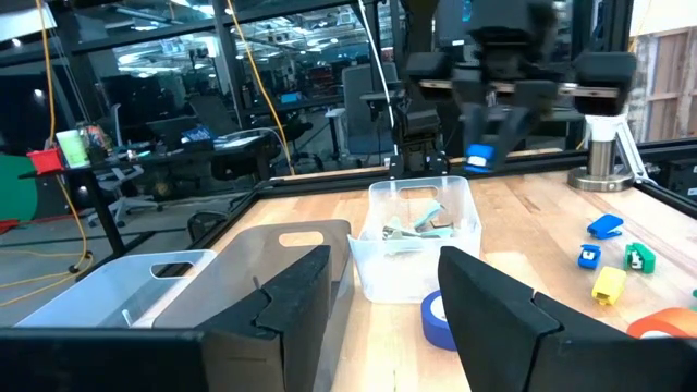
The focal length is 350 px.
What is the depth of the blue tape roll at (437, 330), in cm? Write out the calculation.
Real size: about 5.3 cm
Edge pixels: (427, 297), (442, 348)
Size in pixels = sqrt((442 - 427)^2 + (348 - 297)^2) = 53 px
Distance from the camera = focal length * real size / size in pixels = 350 * 5.3 / 53 = 35.0 cm
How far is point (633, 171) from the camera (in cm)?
61.7
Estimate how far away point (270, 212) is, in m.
0.744
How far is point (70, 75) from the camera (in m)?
3.404
